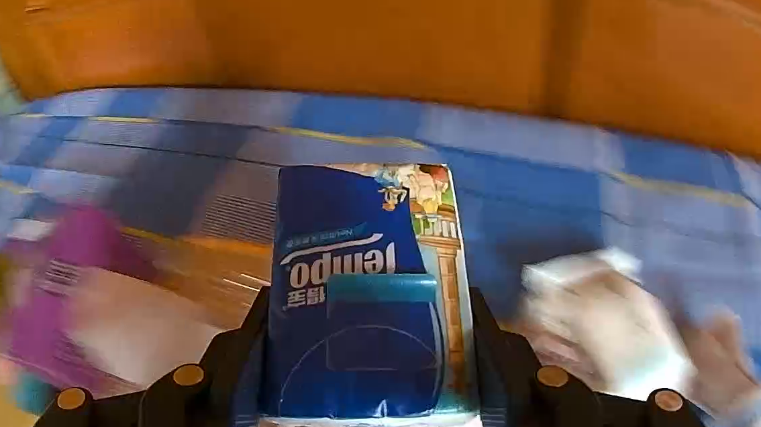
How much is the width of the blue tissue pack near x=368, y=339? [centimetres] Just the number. 5.0
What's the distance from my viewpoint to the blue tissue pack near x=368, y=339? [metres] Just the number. 0.092
